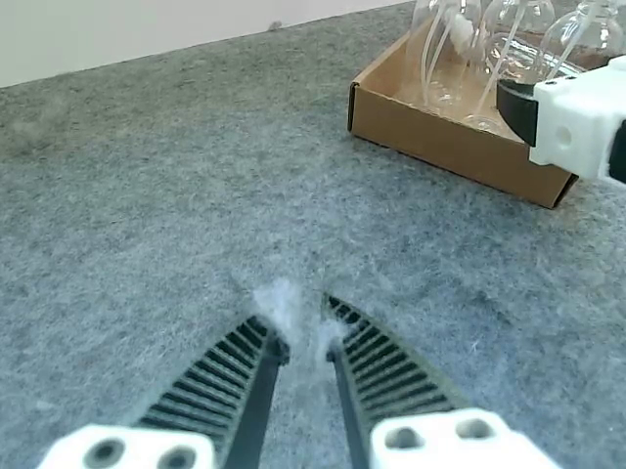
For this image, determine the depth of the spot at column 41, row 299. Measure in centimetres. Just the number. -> 23.0
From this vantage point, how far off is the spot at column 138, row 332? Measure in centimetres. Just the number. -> 21.7
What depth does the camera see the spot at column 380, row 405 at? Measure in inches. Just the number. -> 3.6
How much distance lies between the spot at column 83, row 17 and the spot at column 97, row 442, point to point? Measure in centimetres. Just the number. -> 39.1
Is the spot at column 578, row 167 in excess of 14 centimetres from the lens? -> yep
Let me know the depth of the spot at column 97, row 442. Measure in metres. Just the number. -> 0.075
